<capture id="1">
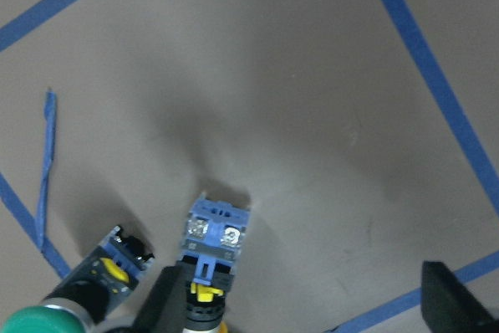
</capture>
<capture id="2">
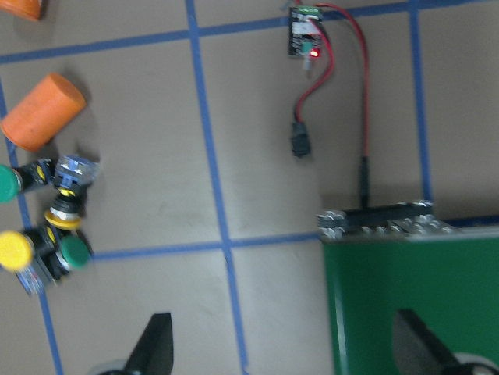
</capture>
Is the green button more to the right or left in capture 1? left
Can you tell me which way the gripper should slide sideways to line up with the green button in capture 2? left
